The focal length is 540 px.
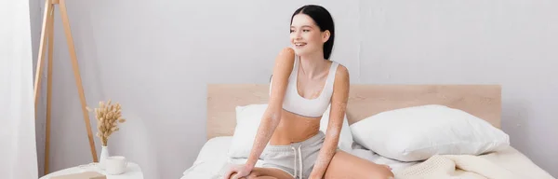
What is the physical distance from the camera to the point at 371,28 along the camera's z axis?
109 inches

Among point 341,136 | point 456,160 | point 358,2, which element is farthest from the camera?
point 358,2

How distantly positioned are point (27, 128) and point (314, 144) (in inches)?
47.3

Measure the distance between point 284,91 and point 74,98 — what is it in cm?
157

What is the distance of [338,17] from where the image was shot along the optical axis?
2.76m

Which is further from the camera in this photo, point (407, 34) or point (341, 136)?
point (407, 34)

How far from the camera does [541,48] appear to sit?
274 cm

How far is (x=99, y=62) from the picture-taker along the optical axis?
9.19 feet

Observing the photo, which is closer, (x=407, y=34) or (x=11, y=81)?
(x=11, y=81)

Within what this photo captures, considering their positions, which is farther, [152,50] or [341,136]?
[152,50]

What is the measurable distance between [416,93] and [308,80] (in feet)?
3.62

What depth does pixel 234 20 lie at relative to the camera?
2.77m

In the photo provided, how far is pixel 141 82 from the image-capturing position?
2807 millimetres

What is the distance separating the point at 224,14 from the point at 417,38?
0.99 m

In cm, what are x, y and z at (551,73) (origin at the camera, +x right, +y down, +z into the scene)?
(138, -8, 275)

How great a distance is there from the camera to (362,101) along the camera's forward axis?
2.67 m

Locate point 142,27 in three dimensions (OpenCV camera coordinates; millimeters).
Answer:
(-699, -317, 2779)

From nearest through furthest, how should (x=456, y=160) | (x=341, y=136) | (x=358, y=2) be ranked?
1. (x=456, y=160)
2. (x=341, y=136)
3. (x=358, y=2)

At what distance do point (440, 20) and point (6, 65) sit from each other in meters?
2.01

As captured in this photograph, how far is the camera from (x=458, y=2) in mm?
2744

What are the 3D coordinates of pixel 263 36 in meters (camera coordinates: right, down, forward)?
(-0.08, -0.27, 2.78)

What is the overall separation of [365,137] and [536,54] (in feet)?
3.61

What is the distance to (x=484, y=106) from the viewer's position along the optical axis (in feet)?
8.78
